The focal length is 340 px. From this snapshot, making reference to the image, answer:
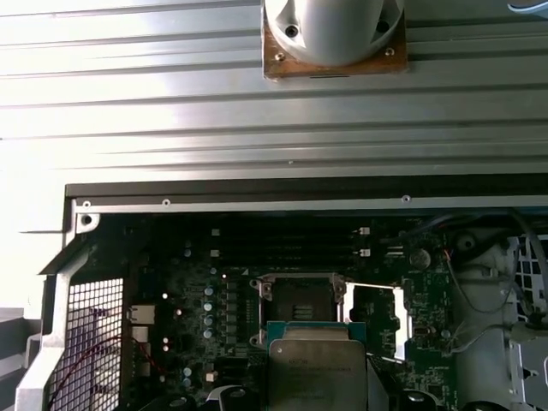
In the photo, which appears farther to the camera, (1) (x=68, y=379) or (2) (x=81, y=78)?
(2) (x=81, y=78)

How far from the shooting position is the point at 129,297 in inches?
12.52

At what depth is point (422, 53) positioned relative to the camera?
375 millimetres

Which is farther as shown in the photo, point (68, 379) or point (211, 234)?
point (211, 234)

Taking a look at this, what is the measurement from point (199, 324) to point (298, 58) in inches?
11.81

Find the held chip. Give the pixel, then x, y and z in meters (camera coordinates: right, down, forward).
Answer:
(301, 300), at (0.027, 0.088, 0.330)

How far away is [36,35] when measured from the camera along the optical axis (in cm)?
41.5

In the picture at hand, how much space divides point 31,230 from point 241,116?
0.240 metres

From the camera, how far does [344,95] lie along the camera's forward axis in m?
0.376

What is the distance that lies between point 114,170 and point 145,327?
182mm

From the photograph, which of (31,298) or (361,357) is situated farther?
(31,298)

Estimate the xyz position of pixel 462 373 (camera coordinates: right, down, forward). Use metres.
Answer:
(0.184, 0.160, 0.326)

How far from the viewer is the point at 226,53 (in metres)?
0.394

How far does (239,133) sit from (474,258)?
0.279 metres

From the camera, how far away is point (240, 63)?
391 mm

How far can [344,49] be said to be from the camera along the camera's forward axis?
0.347 metres

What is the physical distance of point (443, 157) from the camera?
35.8 centimetres

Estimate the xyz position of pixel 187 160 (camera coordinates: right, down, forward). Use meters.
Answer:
(-0.097, -0.055, 0.380)
